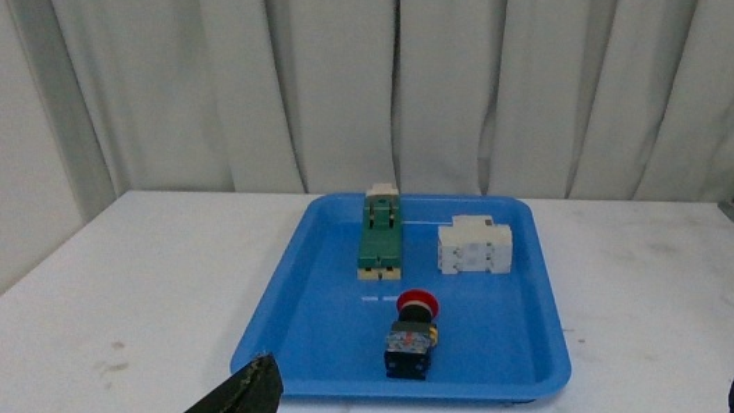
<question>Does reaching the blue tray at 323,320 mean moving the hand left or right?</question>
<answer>left</answer>
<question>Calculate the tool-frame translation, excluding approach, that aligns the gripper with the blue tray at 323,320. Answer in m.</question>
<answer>0.123 m to the left, 0.254 m down</answer>
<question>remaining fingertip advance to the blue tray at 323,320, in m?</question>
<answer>~0.342 m</answer>
